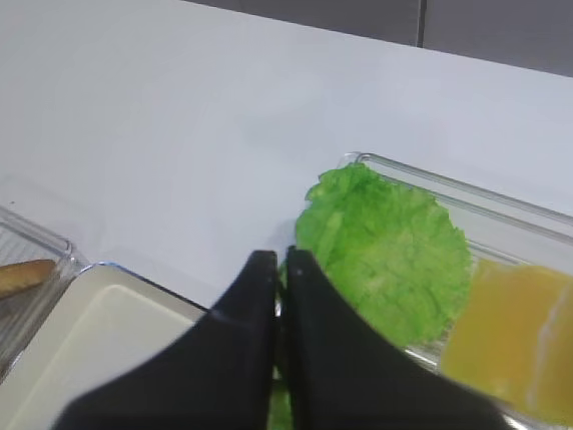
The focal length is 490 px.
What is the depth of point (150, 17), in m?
0.57
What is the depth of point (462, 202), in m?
0.36
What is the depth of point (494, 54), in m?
0.80
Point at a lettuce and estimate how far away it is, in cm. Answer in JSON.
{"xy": [388, 247], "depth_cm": 33.9}
